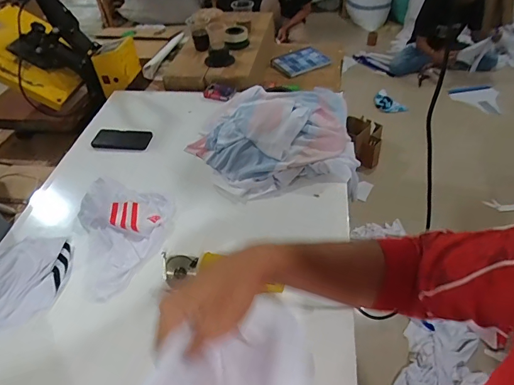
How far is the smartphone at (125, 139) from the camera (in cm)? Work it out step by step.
Edges: (93, 139), (150, 141)
True size across the line of sight ~ 17.2 cm
Size in the image = sqrt((150 - 93)**2 + (141 - 139)**2) = 57 px
Focal length ~ 390 px
Depth = focal length * true size / size in the image = 390 * 17.2 / 57 = 117.7 cm
